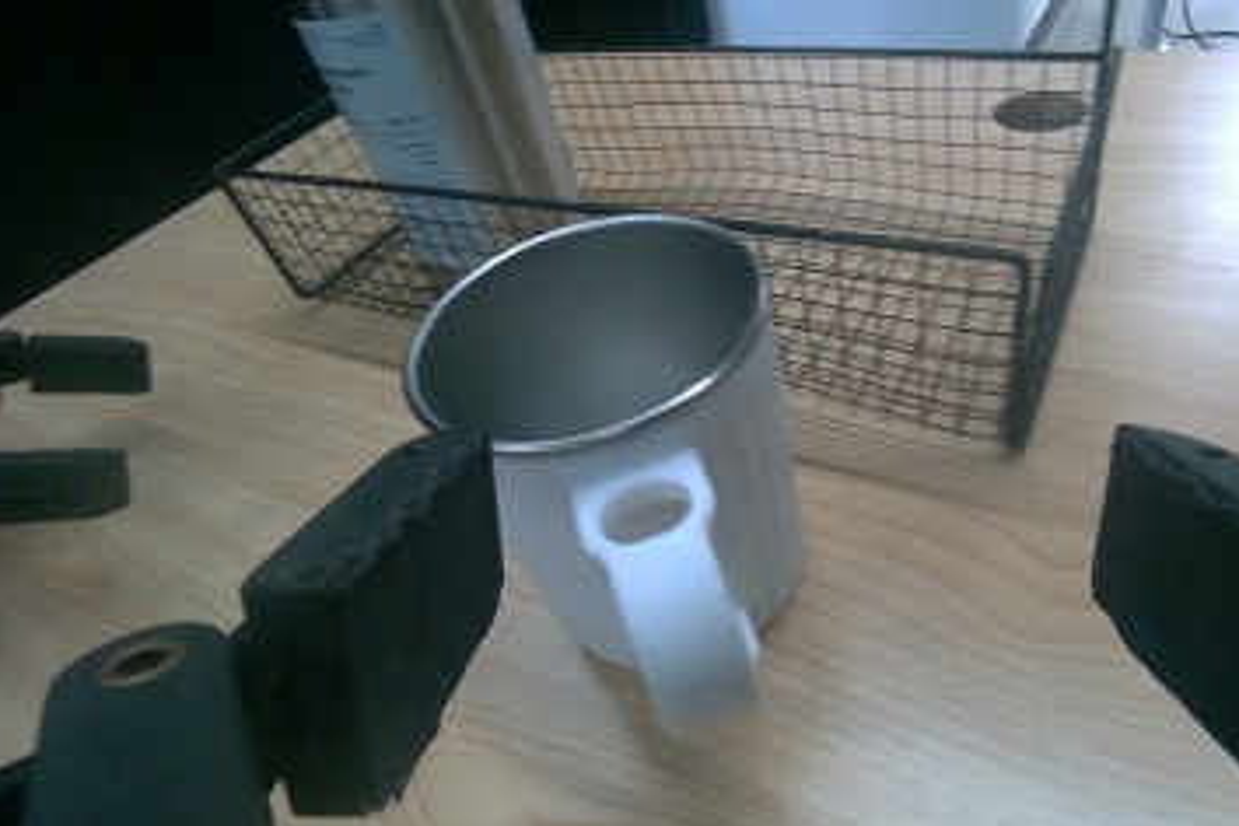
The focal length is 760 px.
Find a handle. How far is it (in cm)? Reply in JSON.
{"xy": [670, 582], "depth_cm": 13.6}
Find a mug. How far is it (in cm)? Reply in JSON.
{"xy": [645, 474], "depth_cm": 15.1}
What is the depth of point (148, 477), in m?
0.333
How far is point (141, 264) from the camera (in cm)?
49.6
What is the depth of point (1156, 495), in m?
0.084
